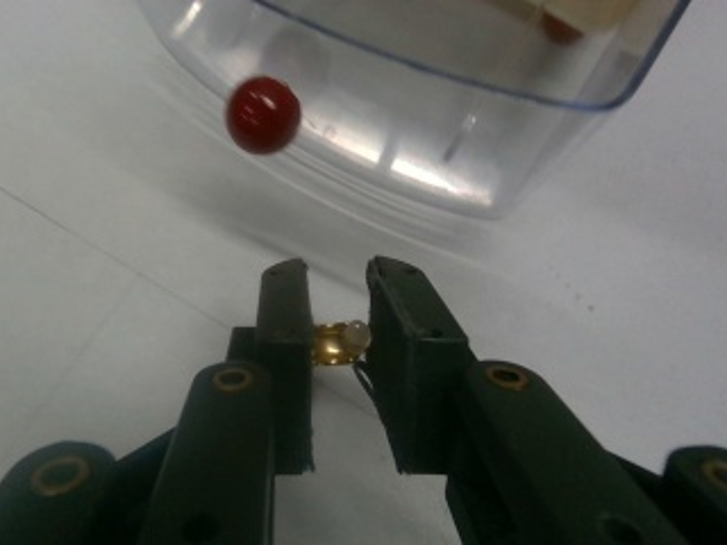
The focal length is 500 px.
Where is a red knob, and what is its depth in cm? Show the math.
Position in the image: (264, 112)
Edge pixels: (263, 76), (263, 153)
Span in pixels = 153 - 76 = 77 px
Actual span ≈ 1.7 cm
Distance = focal length * actual span / span in pixels = 500 * 1.7 / 77 = 11.0 cm
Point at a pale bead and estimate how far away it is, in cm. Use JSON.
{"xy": [339, 341], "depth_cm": 8.7}
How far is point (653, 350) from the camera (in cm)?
13.1
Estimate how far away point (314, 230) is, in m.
0.144
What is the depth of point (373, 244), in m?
0.143
